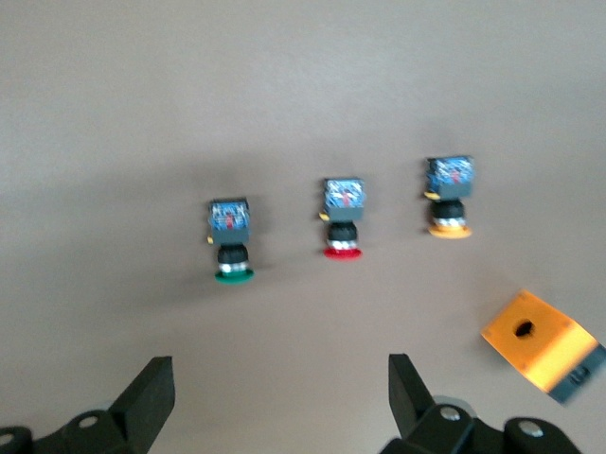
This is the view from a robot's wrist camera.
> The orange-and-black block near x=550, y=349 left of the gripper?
no
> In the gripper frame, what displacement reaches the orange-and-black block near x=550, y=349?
24.7 centimetres to the right, 7.7 centimetres down, 17.3 centimetres forward
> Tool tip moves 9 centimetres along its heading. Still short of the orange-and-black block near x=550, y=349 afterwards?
yes
